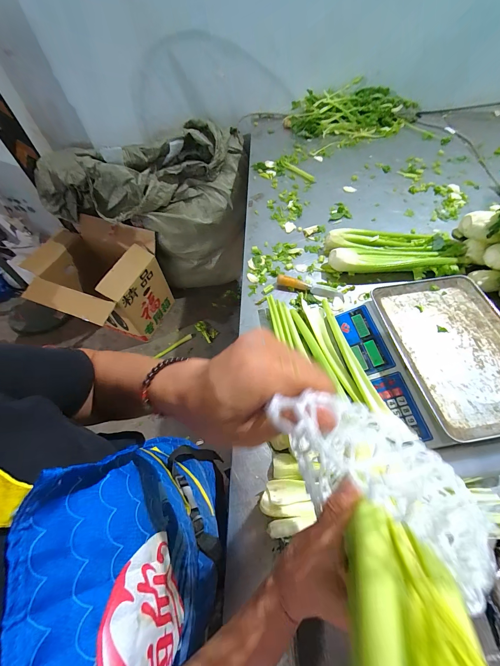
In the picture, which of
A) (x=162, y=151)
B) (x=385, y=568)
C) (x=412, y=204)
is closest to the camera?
(x=385, y=568)

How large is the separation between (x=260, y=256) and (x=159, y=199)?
2.371 ft

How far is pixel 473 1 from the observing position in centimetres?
101.2

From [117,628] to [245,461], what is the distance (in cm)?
36.6

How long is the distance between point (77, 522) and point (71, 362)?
15.9 cm

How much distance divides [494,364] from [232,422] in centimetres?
57.3

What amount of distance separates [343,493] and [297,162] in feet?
3.925

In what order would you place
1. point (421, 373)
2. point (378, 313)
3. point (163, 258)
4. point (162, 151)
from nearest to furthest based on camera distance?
point (421, 373), point (378, 313), point (162, 151), point (163, 258)

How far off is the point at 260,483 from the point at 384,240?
71.0 centimetres

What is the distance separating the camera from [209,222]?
128.0 cm

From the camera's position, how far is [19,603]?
13.6 cm

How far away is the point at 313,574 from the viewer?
0.203 m

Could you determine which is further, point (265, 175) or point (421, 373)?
point (265, 175)

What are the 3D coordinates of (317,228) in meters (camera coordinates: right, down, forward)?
(0.215, -0.333, 0.848)

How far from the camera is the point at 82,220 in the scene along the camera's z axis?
4.601 ft

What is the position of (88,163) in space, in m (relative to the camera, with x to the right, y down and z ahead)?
(-0.658, -0.691, 1.085)

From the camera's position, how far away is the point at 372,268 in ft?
2.375

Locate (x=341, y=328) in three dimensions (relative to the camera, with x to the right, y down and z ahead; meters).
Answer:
(0.209, -0.011, 0.608)

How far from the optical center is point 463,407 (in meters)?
0.453

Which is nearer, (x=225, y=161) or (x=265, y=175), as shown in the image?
(x=265, y=175)

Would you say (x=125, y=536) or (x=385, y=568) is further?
(x=125, y=536)

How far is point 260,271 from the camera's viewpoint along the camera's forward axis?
30.06 inches

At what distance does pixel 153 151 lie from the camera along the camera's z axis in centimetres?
113.2
